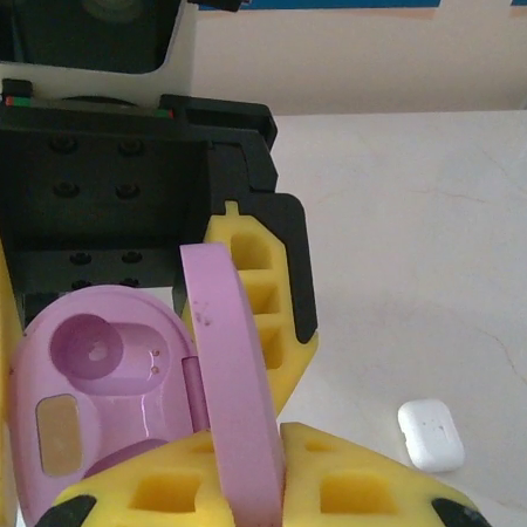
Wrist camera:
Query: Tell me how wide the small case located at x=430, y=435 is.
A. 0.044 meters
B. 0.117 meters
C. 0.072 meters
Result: A
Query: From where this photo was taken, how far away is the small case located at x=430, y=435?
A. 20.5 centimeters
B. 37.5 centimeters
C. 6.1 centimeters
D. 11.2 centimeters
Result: B
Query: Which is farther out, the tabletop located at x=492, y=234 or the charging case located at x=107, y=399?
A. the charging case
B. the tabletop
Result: B
